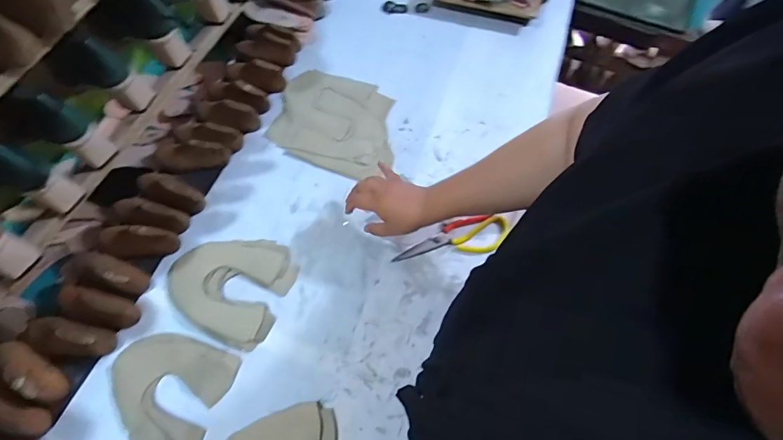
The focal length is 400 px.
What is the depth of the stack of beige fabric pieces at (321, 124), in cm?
80.0
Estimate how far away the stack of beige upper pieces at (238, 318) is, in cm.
65.2
